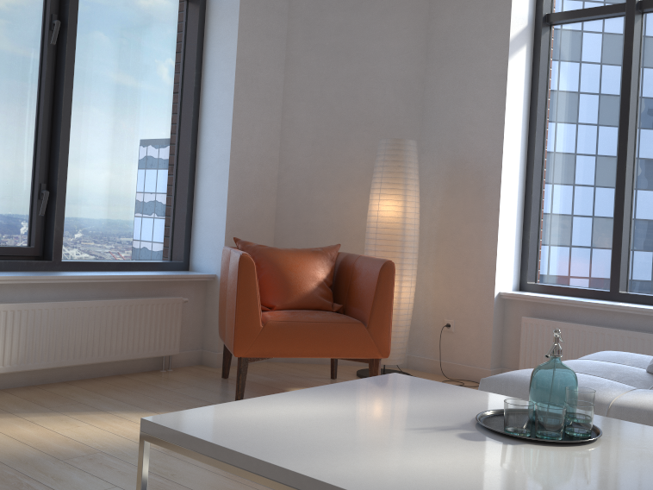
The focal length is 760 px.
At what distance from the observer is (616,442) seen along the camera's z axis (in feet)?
6.47

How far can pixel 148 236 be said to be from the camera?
5087 millimetres

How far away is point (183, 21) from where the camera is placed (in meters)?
5.19

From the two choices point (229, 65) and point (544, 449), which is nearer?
point (544, 449)

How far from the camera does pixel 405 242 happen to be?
15.9 ft

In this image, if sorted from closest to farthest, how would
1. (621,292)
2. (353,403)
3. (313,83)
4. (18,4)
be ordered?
(353,403) < (18,4) < (621,292) < (313,83)

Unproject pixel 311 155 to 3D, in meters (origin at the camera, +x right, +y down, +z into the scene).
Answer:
(-0.11, -0.62, 5.32)

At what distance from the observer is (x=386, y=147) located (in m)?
4.89

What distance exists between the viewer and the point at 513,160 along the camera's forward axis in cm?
506

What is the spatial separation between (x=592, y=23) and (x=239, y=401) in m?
4.00

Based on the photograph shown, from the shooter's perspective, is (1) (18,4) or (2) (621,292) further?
(2) (621,292)

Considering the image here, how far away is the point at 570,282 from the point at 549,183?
692 mm

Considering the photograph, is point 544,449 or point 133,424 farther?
point 133,424

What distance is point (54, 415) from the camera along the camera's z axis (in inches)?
142

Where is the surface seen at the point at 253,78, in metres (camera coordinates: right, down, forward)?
(-0.49, -1.11, 5.08)

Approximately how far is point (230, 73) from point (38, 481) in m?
3.01

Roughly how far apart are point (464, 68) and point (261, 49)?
4.54 ft

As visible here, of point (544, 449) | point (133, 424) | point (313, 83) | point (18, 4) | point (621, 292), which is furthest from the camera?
point (313, 83)

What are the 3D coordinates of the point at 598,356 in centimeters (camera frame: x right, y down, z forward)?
(127, 52, 357)

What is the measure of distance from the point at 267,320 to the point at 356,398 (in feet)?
5.75

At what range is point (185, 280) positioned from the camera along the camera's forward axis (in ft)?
16.2

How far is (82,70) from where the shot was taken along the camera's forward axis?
4.64 metres

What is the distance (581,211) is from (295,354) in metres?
2.27
